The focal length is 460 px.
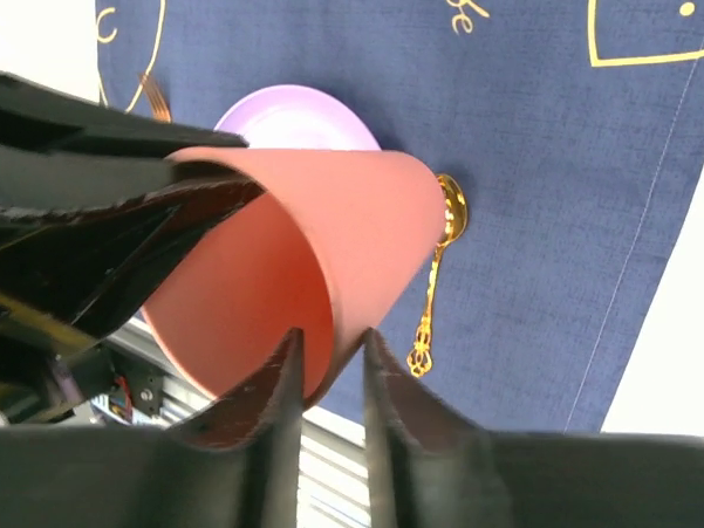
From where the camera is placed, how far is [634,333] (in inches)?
11.43

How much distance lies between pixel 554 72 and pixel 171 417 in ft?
1.759

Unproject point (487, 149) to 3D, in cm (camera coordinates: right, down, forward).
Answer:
(9.2, -7.8, 31.3)

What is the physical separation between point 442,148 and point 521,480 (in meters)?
0.314

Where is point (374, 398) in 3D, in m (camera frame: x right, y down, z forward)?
(0.005, 0.031, 0.106)

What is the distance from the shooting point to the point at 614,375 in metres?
0.301

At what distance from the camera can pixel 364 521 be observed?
43.6 centimetres

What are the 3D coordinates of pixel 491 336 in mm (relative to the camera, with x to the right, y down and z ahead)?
(102, 53, 335)

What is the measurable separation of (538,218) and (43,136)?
10.84 inches

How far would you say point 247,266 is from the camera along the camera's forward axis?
196mm

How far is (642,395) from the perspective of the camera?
0.979 ft

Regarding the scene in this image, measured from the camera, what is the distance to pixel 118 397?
587 mm

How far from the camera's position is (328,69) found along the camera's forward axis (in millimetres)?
356

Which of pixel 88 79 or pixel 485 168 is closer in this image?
pixel 485 168

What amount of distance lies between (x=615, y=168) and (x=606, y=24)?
8.2 centimetres

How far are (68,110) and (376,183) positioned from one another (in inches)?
3.85

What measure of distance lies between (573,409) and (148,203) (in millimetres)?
310

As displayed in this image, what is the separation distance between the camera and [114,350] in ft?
1.862

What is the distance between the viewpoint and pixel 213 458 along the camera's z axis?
0.042 metres

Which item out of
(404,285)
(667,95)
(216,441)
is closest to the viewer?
(216,441)

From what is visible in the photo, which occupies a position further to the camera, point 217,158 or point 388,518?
point 217,158

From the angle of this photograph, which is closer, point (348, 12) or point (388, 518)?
point (388, 518)

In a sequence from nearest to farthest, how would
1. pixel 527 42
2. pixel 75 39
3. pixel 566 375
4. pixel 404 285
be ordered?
pixel 404 285, pixel 527 42, pixel 566 375, pixel 75 39
